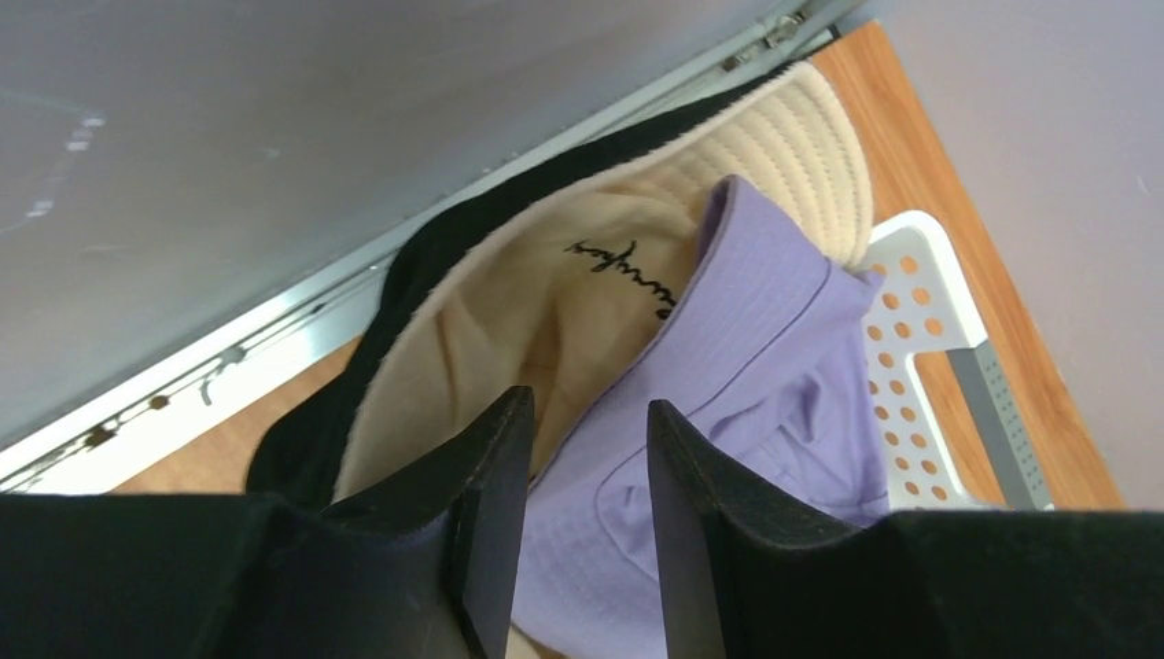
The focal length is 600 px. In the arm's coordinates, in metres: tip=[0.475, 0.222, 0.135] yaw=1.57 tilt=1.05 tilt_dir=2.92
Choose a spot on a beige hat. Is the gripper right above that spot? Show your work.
Beige hat: pixel (549, 304)
Where the gripper would land: (574, 409)
Gap right in the image ≈ -0.007 m
Gap up in the image ≈ 0.028 m
Image right, in the arm's axes = (cos(yaw), sin(yaw)) = (cos(1.57), sin(1.57)) = (0.001, 1.000)
Image up, in the arm's axes = (-sin(yaw), cos(yaw)) = (-1.000, 0.001)
Move = gap right × image right + gap up × image up = -0.007 × (0.001, 1.000) + 0.028 × (-1.000, 0.001) = (-0.028, -0.007) m
Goal = tip + move = (0.475, 0.222) + (-0.028, -0.007) = (0.447, 0.215) m
Length of the move = √((-0.028)² + (-0.007)²) = 0.029 m
Lined up (within 0.02 m)? 0.029 ≥ 0.02, so no
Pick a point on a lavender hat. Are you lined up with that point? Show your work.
Lavender hat: pixel (743, 372)
Where the gripper would land: (574, 409)
Gap right in the image ≈ 0.052 m
Gap up in the image ≈ 0.012 m
Image right, in the arm's axes = (cos(yaw), sin(yaw)) = (cos(1.57), sin(1.57)) = (0.001, 1.000)
Image up, in the arm's axes = (-sin(yaw), cos(yaw)) = (-1.000, 0.001)
Move = gap right × image right + gap up × image up = 0.052 × (0.001, 1.000) + 0.012 × (-1.000, 0.001) = (-0.012, 0.052) m
Goal = tip + move = (0.475, 0.222) + (-0.012, 0.052) = (0.463, 0.274) m
Length of the move = √((-0.012)² + 0.052²) = 0.053 m
Lined up (within 0.02 m)? 0.053 ≥ 0.02, so no
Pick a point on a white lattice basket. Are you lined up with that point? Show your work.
White lattice basket: pixel (949, 331)
Where the gripper would land: (574, 409)
Gap right in the image ≈ 0.177 m
Gap up in the image ≈ 0.036 m
Image right, in the arm's axes = (cos(yaw), sin(yaw)) = (cos(1.57), sin(1.57)) = (0.001, 1.000)
Image up, in the arm's axes = (-sin(yaw), cos(yaw)) = (-1.000, 0.001)
Move = gap right × image right + gap up × image up = 0.177 × (0.001, 1.000) + 0.036 × (-1.000, 0.001) = (-0.036, 0.177) m
Goal = tip + move = (0.475, 0.222) + (-0.036, 0.177) = (0.439, 0.399) m
Length of the move = √((-0.036)² + 0.177²) = 0.181 m
Lined up (within 0.02 m)? 0.181 ≥ 0.02, so no
